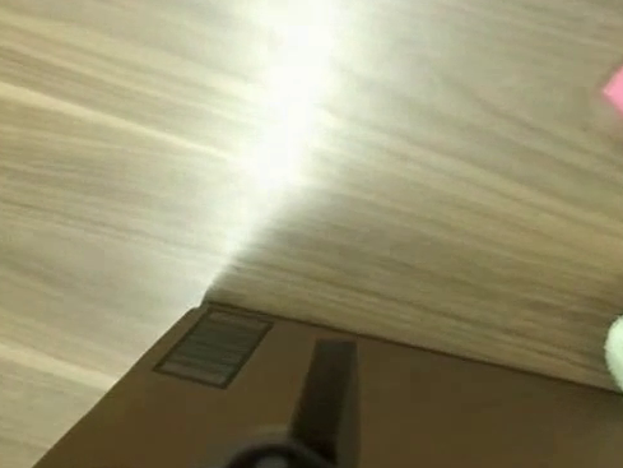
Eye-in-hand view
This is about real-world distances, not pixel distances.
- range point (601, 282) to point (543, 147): 0.08m
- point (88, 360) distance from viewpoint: 0.59m
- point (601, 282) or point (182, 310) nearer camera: point (601, 282)
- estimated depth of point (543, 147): 0.47m
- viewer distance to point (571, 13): 0.44m
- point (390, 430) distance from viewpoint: 0.44m
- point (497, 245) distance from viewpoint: 0.49m
